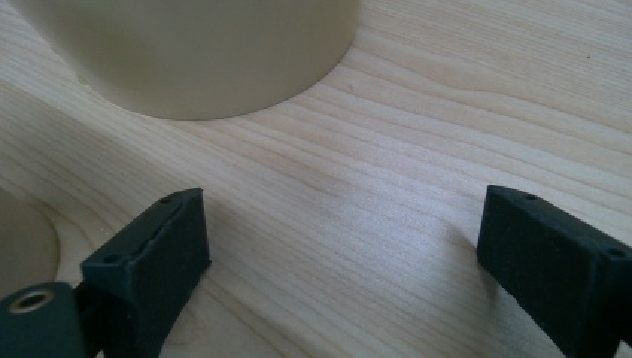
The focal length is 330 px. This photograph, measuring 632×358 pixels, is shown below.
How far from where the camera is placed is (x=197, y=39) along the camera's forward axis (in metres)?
0.09

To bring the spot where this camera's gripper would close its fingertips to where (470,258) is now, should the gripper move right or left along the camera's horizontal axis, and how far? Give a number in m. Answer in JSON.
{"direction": "right", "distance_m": 0.039}

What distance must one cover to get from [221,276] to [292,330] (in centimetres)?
2.6

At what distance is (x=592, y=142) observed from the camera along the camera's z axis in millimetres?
119

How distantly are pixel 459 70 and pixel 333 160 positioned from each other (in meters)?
0.07

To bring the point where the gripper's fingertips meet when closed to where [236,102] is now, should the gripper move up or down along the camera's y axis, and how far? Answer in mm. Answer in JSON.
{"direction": "up", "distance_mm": 34}

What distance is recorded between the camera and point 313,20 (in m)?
0.10

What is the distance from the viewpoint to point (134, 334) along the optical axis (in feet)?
0.19

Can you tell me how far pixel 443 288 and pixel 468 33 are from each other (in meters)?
0.12

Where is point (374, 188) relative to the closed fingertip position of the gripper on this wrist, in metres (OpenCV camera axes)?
(0.011, -0.003, -0.002)

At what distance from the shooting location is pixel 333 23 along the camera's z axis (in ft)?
0.38

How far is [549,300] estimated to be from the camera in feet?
0.21

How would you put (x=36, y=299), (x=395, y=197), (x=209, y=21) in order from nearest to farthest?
1. (x=36, y=299)
2. (x=209, y=21)
3. (x=395, y=197)

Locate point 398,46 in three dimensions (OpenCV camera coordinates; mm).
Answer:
(37, -58, 143)

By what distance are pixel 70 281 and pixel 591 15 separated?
0.776 feet

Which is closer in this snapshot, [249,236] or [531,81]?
[249,236]

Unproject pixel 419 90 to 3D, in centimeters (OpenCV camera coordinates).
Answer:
(4.2, -3.6, 13.1)

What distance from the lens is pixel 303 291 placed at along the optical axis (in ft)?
0.31

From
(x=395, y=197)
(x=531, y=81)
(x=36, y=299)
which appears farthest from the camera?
(x=531, y=81)

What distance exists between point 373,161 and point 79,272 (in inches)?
3.92

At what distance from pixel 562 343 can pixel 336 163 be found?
7.6 cm

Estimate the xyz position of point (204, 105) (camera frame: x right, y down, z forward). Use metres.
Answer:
(-0.039, -0.026, 0.116)

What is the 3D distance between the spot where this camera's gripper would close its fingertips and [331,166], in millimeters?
12

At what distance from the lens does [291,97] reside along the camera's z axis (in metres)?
0.13

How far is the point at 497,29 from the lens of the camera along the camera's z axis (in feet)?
0.49

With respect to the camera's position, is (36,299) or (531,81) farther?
(531,81)
